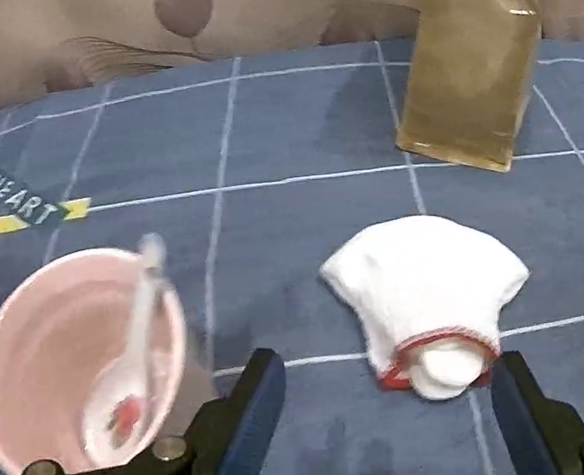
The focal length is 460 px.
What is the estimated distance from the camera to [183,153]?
0.326m

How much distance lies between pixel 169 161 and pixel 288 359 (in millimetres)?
176

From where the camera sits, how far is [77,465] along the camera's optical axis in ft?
0.590

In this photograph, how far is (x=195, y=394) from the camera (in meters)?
0.153

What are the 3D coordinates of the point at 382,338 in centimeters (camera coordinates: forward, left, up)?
(20.2, -4.0, -4.6)

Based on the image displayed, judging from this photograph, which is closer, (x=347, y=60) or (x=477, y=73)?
(x=477, y=73)

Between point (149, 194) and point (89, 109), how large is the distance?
0.144 metres

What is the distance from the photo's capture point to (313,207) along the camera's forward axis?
0.279 meters

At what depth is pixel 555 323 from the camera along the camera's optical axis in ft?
0.678

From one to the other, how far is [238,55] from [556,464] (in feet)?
1.315

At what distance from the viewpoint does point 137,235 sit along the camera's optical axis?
0.285 m

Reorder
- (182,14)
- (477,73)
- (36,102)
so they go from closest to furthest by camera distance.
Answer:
(477,73) < (182,14) < (36,102)

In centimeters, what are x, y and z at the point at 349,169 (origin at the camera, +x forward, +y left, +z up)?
(29.4, -3.7, 4.4)

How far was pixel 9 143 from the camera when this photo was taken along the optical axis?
37.7 centimetres

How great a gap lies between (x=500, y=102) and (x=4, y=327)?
27.9 centimetres

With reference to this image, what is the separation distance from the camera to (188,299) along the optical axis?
0.251 m

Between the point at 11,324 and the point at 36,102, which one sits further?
the point at 36,102

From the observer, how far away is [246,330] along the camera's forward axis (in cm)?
23.4

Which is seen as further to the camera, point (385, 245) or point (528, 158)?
point (528, 158)

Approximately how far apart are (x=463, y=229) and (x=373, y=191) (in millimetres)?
70

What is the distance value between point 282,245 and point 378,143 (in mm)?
103

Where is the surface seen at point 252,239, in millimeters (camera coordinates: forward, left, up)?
(270, 23, -1)

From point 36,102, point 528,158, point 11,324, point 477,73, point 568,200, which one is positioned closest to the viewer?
point 11,324
